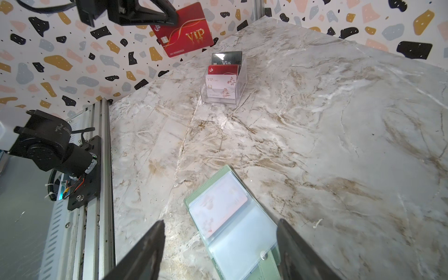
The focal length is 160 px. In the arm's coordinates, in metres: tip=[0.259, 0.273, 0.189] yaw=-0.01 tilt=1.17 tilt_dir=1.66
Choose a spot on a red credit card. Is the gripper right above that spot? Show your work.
Red credit card: pixel (183, 30)
Going straight down, the gripper lands at: (247, 254)
Offset right in the image ~ -0.043 m
Offset up in the image ~ 0.243 m
Image right, in the arm's axes = (cos(yaw), sin(yaw)) = (cos(-0.01), sin(-0.01)) = (1.000, -0.010)
Image up, in the arm's axes = (-sin(yaw), cos(yaw)) = (0.010, 1.000)
Move = offset right * image right + offset up * image up = -0.043 * (1.000, -0.010) + 0.243 * (0.010, 1.000) = (-0.041, 0.243) m
New position = tip + move = (0.259, 0.273) + (-0.041, 0.243) = (0.218, 0.516) m
Distance to move = sqrt((-0.041)**2 + 0.243**2) = 0.246 m
Lined up (within 0.02 m)? 0.246 >= 0.02, so no
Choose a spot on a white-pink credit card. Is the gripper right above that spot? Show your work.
White-pink credit card: pixel (218, 201)
Going straight down, the gripper lands at: (247, 254)
Offset right in the image ~ -0.040 m
Offset up in the image ~ 0.072 m
Image right, in the arm's axes = (cos(yaw), sin(yaw)) = (cos(-0.01), sin(-0.01)) = (1.000, -0.010)
Image up, in the arm's axes = (-sin(yaw), cos(yaw)) = (0.010, 1.000)
Move = offset right * image right + offset up * image up = -0.040 * (1.000, -0.010) + 0.072 * (0.010, 1.000) = (-0.039, 0.072) m
New position = tip + move = (0.259, 0.273) + (-0.039, 0.072) = (0.220, 0.345) m
Distance to move = sqrt((-0.039)**2 + 0.072**2) = 0.082 m
Lined up (within 0.02 m)? 0.082 >= 0.02, so no
